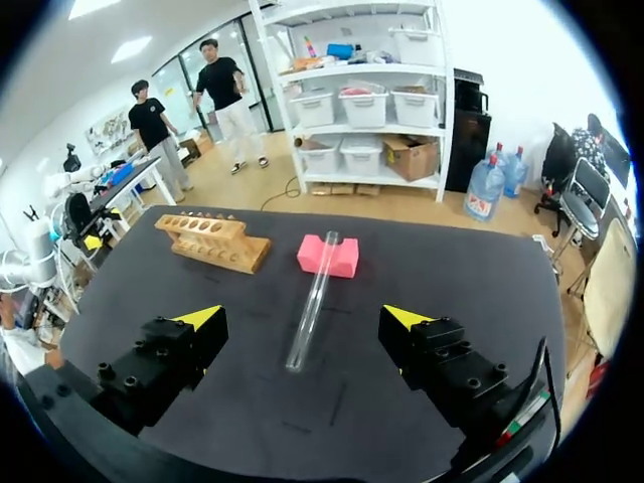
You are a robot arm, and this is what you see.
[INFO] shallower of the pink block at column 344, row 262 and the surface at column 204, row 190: pink block at column 344, row 262
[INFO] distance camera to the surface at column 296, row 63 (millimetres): 1097
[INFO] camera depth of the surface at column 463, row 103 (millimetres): 1032
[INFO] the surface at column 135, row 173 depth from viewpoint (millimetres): 1291
